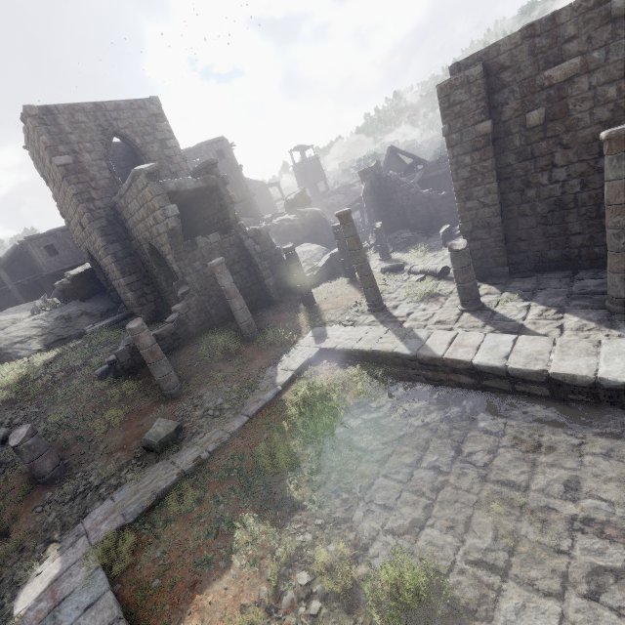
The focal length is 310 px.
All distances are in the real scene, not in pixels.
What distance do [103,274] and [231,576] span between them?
1950 centimetres

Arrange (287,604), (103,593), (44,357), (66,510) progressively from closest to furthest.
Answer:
1. (287,604)
2. (103,593)
3. (66,510)
4. (44,357)

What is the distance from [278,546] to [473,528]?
3024 mm

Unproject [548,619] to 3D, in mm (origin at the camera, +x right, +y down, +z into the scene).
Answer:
(2593, 3376, 3436)

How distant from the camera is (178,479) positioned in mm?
6996

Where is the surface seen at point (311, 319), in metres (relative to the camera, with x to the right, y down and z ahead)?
(-0.06, 0.29, 12.56)

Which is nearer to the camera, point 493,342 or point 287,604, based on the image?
point 287,604

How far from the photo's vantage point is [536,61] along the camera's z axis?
27.2ft

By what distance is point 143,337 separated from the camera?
30.5 ft

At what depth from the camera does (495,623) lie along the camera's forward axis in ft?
11.6

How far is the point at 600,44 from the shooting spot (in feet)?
24.7

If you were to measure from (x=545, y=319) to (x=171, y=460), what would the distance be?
9985 mm

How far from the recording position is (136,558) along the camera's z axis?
18.6 feet

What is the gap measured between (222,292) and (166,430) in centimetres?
726

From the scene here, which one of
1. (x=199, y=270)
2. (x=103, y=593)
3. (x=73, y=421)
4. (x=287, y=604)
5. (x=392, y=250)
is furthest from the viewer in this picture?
(x=392, y=250)

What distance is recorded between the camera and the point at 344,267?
54.6ft

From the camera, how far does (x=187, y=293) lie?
13.2m

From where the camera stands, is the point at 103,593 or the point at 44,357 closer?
the point at 103,593

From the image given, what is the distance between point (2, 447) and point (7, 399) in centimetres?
293

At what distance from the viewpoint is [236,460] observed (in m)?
7.22

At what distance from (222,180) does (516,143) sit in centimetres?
1124

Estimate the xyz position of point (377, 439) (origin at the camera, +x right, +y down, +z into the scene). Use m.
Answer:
(1.38, 2.71, 6.64)
